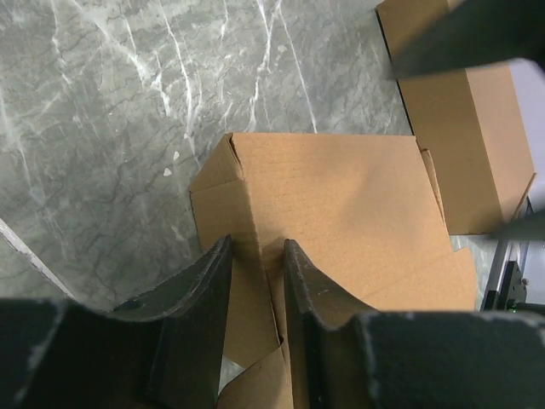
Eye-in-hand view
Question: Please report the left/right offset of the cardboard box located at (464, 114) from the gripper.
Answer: The lateral move that lines the hand up with the cardboard box located at (464, 114) is 18.9 cm to the right.

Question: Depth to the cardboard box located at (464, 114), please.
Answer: The z-distance from the camera to the cardboard box located at (464, 114) is 31.8 cm.

